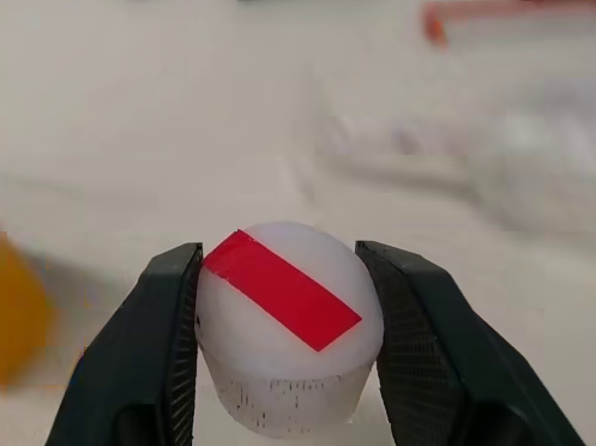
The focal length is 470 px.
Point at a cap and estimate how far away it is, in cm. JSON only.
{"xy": [288, 326], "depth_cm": 7.8}
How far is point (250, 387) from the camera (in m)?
0.081
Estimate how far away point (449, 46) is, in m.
0.405
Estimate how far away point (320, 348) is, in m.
0.076
